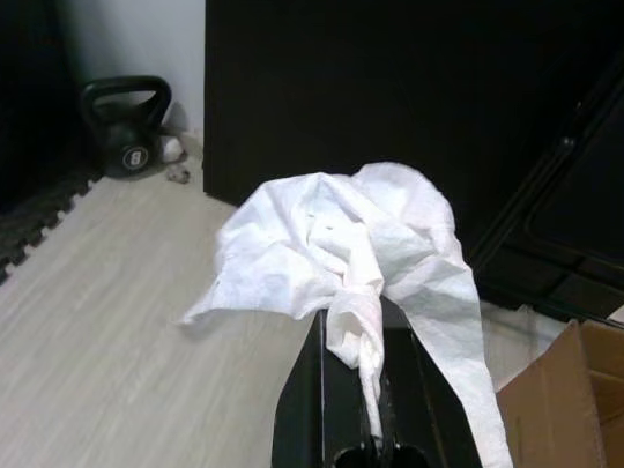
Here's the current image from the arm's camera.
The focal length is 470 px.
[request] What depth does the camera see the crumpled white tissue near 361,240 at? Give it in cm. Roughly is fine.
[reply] About 11 cm
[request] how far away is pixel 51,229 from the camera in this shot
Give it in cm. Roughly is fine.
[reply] About 100 cm
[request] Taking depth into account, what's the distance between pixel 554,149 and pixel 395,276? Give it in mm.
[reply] About 667 mm
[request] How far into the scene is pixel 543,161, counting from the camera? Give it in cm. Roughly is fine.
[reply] About 70 cm
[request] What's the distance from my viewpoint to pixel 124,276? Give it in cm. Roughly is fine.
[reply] About 96 cm
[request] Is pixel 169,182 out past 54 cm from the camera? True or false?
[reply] True
